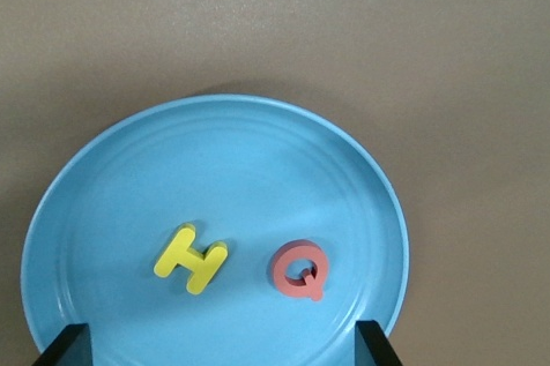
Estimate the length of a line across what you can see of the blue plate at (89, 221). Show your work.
Physical size ≈ 19.4 cm
Edge pixels: (21, 267), (408, 267)
Apparent size = 408 - 21 = 387 px
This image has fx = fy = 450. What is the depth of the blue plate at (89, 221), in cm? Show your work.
Distance = focal length · physical size / apparent size = 450 · 19.4 / 387 = 22.6 cm
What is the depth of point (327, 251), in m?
0.252
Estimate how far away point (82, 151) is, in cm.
19.8
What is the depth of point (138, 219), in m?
0.234
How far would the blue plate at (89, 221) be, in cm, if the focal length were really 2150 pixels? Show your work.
Distance = focal length · physical size / apparent size = 2150 · 19.4 / 387 = 107.8 cm
